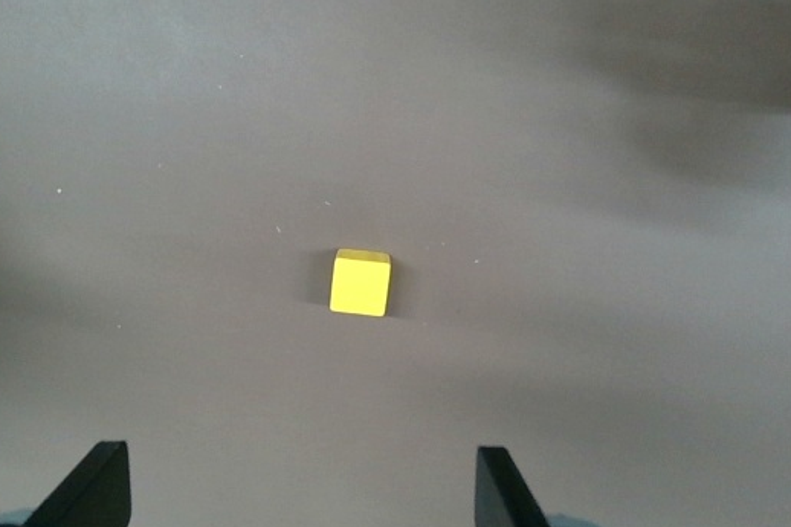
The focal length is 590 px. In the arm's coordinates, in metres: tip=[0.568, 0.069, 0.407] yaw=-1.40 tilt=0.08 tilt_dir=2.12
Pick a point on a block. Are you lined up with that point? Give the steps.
Block: pixel (359, 283)
Going straight down, the gripper lands at: (363, 245)
Offset right in the image ≈ -0.001 m
Offset up in the image ≈ -0.026 m
Image right, in the arm's axes = (cos(yaw), sin(yaw)) = (cos(-1.40), sin(-1.40)) = (0.170, -0.985)
Image up, in the arm's axes = (-sin(yaw), cos(yaw)) = (0.985, 0.170)
Move = offset right × image right + offset up × image up = -0.001 × (0.170, -0.985) + (-0.026) × (0.985, 0.170) = (-0.026, -0.003) m
New position = tip + move = (0.568, 0.069) + (-0.026, -0.003) = (0.542, 0.066) m
Length of the move = √((-0.026)² + (-0.003)²) = 0.026 m
Lined up (within 0.02 m)? 0.026 ≥ 0.02, so no
